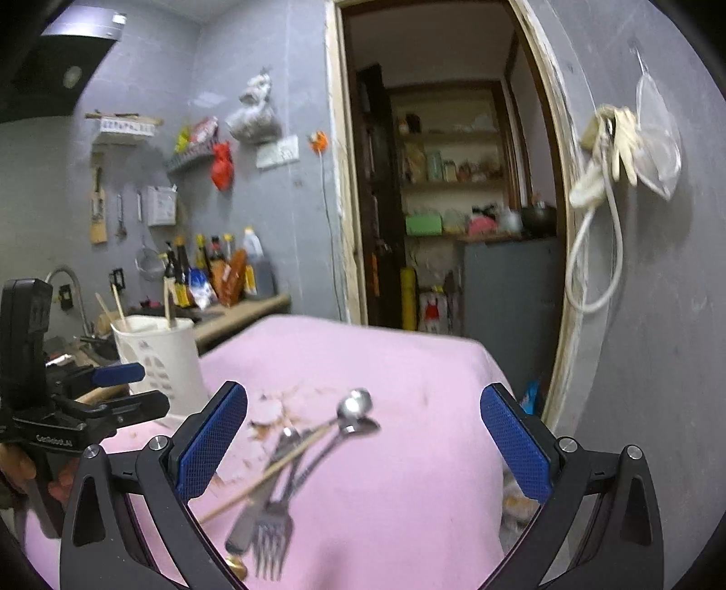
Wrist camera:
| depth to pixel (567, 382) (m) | 0.71 |
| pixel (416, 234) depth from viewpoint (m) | 1.89 |
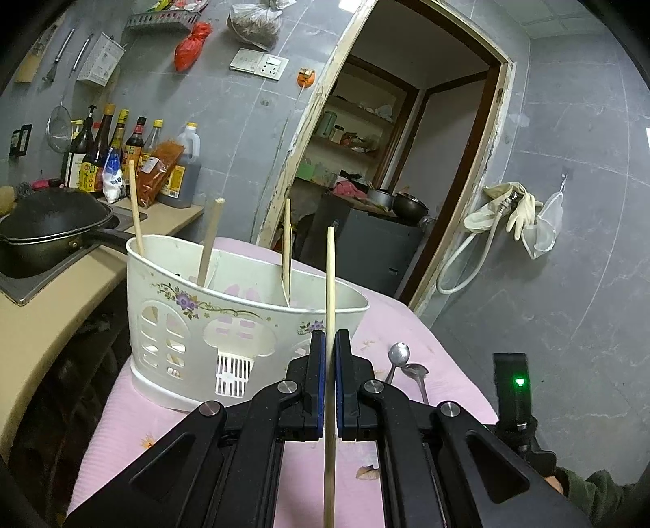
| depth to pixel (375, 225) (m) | 1.26 |
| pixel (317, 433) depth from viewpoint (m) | 0.07 |
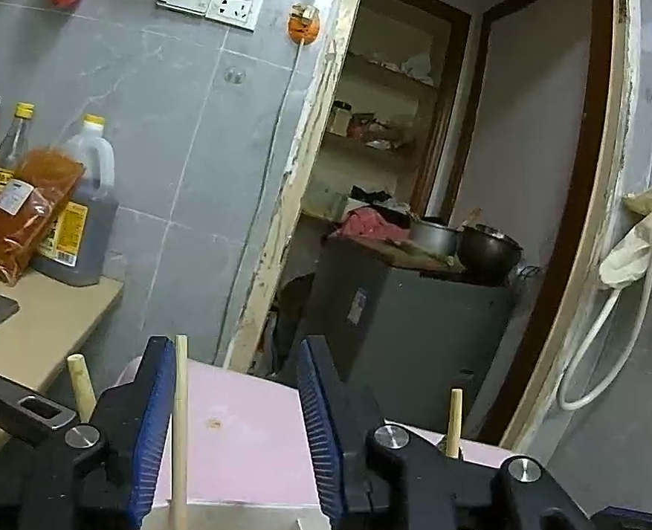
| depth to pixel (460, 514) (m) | 0.07 |
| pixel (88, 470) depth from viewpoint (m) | 0.07 |
